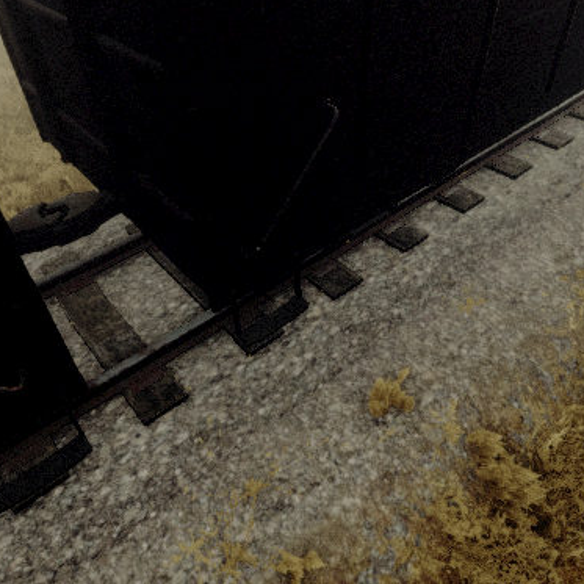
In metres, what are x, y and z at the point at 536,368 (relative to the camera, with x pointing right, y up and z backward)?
(2.18, -0.66, -4.71)

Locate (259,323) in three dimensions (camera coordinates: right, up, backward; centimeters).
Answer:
(-25, -22, -373)

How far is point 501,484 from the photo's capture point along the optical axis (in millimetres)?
3969

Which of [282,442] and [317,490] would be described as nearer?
[317,490]

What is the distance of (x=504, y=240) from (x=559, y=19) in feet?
7.47

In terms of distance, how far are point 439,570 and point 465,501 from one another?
53cm

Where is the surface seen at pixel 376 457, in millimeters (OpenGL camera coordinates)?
(634, -1253, -4030)

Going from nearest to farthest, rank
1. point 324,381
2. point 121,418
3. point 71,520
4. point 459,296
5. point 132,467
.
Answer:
point 71,520, point 132,467, point 121,418, point 324,381, point 459,296

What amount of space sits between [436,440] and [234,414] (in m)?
1.63

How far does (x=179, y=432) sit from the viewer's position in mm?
4047

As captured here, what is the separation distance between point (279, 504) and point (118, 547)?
1.15 m

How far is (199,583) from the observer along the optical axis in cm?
337

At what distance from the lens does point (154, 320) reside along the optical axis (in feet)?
15.9

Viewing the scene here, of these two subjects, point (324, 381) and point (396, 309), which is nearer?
point (324, 381)

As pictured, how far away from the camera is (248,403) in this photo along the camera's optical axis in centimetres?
426

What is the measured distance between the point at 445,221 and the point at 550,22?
221 cm

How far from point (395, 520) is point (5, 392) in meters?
2.83

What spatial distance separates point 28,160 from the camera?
7.76 m

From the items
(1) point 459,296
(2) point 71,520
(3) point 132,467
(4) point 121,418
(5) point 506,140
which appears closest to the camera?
(2) point 71,520

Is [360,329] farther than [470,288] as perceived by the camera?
No

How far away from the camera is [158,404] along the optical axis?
414cm

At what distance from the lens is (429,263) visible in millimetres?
5349

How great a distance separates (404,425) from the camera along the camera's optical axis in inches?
166
